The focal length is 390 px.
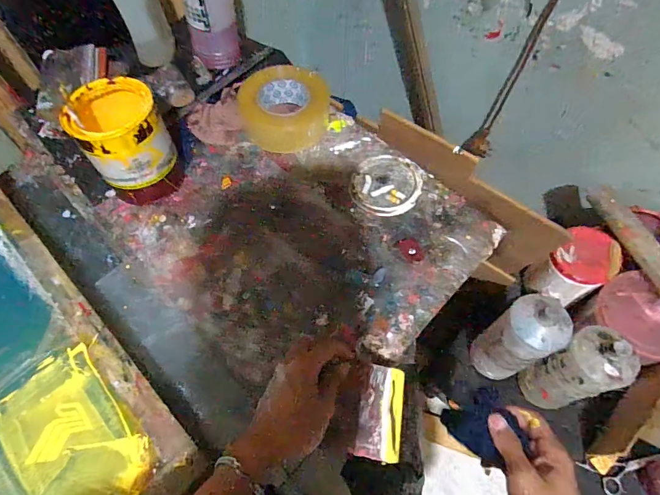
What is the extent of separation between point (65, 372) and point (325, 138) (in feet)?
1.546

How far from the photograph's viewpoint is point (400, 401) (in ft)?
1.371

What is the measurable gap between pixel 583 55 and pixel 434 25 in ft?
0.875

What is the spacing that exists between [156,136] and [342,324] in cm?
33.9

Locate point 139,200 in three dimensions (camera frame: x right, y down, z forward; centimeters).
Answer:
(-27.5, -6.8, 55.7)

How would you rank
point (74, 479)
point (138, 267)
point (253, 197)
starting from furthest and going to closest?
point (253, 197), point (138, 267), point (74, 479)

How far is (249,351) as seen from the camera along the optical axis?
473 mm

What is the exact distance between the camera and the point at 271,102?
0.628 meters

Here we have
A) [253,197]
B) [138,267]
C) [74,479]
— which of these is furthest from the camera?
[253,197]

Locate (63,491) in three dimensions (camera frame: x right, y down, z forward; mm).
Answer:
(-274, 250, 395)

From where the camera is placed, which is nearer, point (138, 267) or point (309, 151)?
point (138, 267)

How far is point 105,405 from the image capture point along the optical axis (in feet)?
1.427

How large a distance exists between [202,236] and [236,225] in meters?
0.049

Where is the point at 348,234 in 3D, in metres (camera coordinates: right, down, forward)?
(0.024, -0.018, 0.540)

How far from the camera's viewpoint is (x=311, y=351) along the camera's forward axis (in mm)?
470

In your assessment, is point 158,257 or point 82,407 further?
point 158,257

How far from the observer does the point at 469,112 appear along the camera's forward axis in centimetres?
79.9

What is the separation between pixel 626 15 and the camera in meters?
0.548

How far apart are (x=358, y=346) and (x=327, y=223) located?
178 millimetres

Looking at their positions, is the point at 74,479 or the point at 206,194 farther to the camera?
the point at 206,194

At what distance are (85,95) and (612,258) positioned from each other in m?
0.806

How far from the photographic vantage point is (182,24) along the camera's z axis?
2.107 ft

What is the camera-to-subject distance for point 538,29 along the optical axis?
0.630 meters
